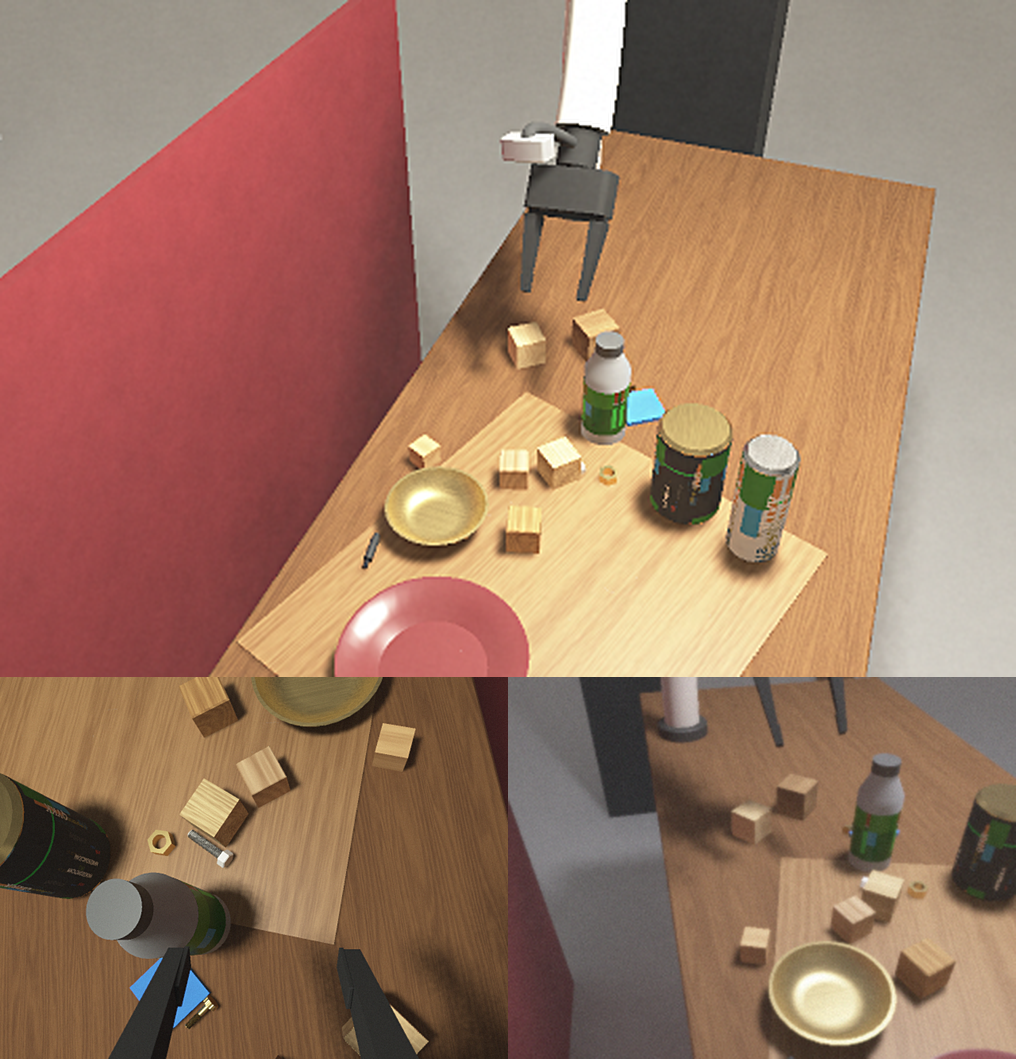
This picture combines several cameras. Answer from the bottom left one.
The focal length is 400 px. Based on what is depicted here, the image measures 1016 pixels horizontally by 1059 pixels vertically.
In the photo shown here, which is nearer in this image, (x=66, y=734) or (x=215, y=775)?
(x=215, y=775)

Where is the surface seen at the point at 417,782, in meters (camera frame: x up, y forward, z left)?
(0.067, 0.312, -0.129)

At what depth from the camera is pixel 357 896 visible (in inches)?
12.00

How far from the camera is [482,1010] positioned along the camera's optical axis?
27.5 cm

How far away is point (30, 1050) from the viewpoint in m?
0.33

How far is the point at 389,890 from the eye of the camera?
301mm

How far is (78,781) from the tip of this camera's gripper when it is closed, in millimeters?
294

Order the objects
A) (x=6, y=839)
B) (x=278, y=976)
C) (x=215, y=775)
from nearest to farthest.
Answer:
(x=6, y=839) < (x=278, y=976) < (x=215, y=775)

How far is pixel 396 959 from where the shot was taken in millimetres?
291

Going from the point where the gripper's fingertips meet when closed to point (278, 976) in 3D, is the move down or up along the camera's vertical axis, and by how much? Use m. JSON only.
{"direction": "down", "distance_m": 0.047}

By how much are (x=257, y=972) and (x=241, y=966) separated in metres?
0.01

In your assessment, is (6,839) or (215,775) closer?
(6,839)

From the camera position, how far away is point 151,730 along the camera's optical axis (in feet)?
1.20

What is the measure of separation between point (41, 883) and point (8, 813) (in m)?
0.06

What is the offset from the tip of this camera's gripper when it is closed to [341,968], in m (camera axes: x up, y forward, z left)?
(-0.003, -0.009, -0.030)

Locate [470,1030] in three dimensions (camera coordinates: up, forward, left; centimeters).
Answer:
(-11.1, 27.4, -14.9)

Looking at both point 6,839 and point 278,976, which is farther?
point 278,976

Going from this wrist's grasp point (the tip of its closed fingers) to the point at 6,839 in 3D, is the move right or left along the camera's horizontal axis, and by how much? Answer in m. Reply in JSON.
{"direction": "left", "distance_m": 0.155}

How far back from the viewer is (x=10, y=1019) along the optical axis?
13.47 inches

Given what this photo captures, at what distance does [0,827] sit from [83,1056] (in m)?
0.20

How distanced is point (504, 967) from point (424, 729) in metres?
0.19

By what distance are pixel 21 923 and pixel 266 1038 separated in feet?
0.78

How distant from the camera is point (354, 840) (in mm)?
313

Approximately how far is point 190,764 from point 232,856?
9.4 cm

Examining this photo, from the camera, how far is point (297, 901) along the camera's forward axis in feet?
1.02

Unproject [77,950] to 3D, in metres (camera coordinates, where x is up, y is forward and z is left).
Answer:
(-0.071, 0.342, 0.152)

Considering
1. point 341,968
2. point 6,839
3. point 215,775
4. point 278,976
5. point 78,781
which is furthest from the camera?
point 78,781
